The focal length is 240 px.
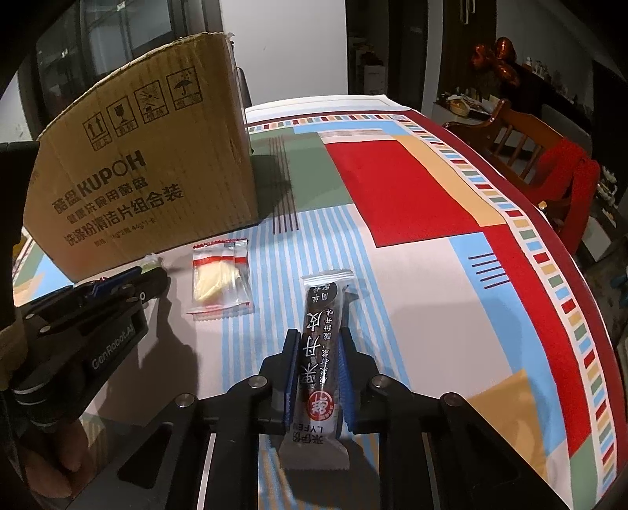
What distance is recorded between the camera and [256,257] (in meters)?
0.17

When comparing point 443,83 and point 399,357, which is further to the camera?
point 443,83

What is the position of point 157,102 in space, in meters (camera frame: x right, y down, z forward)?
(-0.088, -0.092, 0.087)

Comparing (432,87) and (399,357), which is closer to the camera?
(399,357)

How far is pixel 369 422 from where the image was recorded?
62 millimetres

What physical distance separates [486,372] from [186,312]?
190 mm

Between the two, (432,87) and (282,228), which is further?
(432,87)

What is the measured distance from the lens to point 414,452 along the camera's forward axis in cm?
4.4

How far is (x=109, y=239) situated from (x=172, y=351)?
114 mm

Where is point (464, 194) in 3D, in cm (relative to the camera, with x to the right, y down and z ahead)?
(14.8, -7.6, 20.2)

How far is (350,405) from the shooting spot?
0.07 metres

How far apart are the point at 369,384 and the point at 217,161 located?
14.5cm

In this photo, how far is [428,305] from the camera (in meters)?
0.14

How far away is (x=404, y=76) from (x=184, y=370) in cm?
323.9

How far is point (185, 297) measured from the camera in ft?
0.49

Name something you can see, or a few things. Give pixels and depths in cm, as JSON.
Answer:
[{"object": "dark snack bar", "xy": [320, 353], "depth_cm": 10.4}]

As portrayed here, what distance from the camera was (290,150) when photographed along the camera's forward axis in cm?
27.0

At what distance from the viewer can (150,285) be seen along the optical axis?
131 mm
